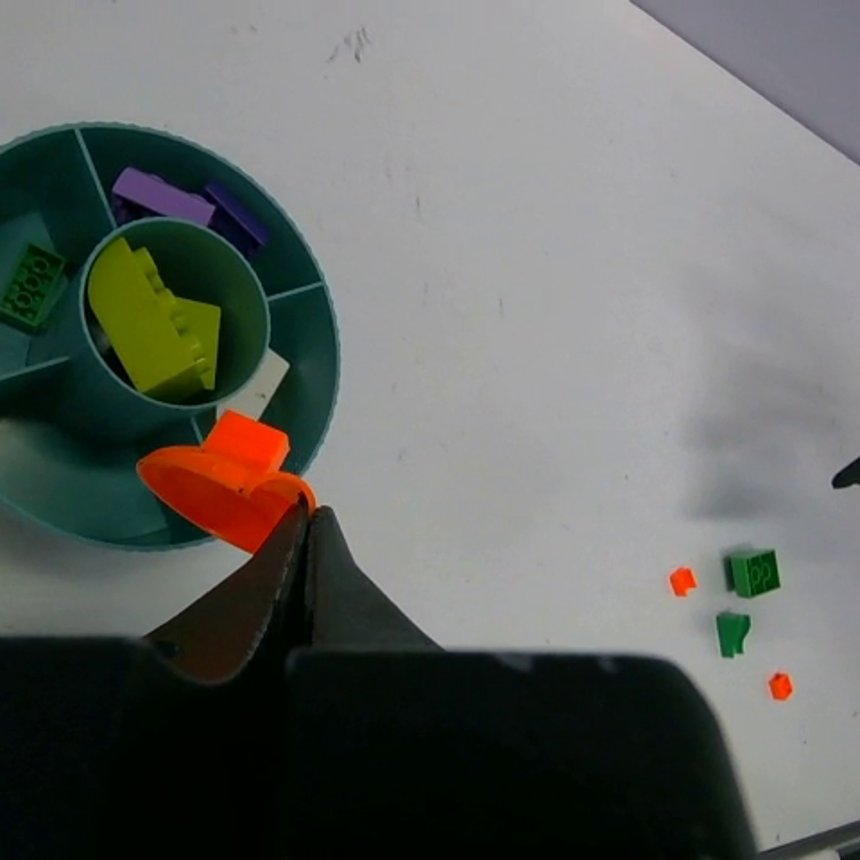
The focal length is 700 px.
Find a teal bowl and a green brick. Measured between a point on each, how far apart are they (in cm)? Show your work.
Teal bowl: at (27, 412), depth: about 28.0 cm
Green brick: at (27, 300), depth: about 27.7 cm
Difference in the image plane: about 4.5 cm
Depth difference = 28.0 - 27.7 = 0.3 cm
Straight-line distance = sqrt(difference in the image plane^2 + depth difference^2) = sqrt(4.5^2 + 0.3^2) = 4.5 cm
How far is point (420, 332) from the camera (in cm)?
42.6
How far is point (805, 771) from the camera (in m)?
0.593
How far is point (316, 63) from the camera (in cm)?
41.0
